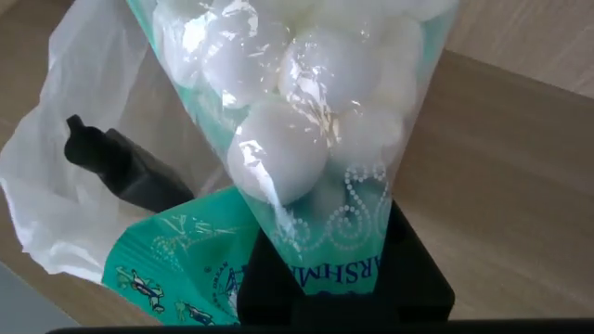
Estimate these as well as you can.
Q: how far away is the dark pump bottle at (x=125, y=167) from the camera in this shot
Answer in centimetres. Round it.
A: 25 centimetres
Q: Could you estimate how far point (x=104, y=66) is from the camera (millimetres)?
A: 280 millimetres
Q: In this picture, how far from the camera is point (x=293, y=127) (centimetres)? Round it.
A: 6 centimetres
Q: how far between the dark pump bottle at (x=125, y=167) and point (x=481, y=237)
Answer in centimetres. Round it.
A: 35 centimetres
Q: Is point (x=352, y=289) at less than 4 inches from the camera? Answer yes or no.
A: yes
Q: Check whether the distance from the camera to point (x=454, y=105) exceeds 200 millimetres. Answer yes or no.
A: yes
